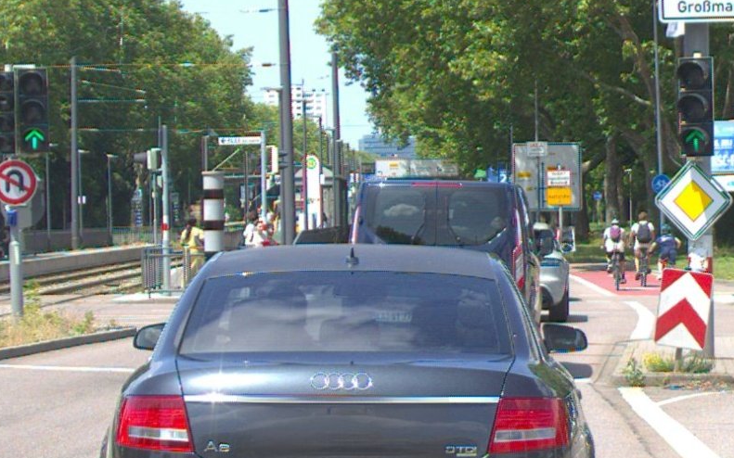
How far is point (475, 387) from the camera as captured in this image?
10.8 m

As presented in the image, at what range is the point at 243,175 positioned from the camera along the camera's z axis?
6223cm

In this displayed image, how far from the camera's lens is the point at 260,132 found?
2734 inches

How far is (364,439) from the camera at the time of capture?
10748 mm

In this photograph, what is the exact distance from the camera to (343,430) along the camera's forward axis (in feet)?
35.3

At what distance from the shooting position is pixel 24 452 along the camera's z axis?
20.6 m

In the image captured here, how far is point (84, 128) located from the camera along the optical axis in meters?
41.6

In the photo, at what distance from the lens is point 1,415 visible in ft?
79.9
